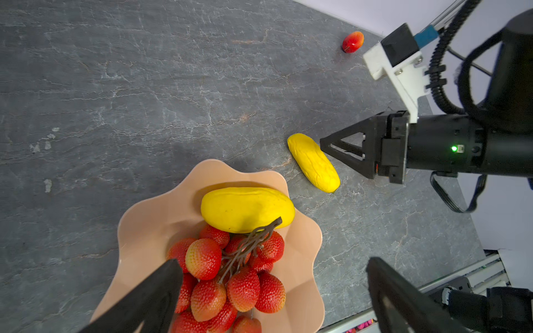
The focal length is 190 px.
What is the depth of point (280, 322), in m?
0.244
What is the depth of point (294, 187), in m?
0.353
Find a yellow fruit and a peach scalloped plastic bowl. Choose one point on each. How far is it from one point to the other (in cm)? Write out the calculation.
Yellow fruit: pixel (317, 168), depth ≈ 32.8 cm
Peach scalloped plastic bowl: pixel (163, 219), depth ≈ 22.7 cm
Gap in the image plane ≈ 21.9 cm
Depth gap = 32.8 - 22.7 = 10.1 cm
Total distance = sqrt(gap in the image plane^2 + depth gap^2) = sqrt(21.9^2 + 10.1^2) = 24.1 cm
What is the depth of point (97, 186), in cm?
24.2
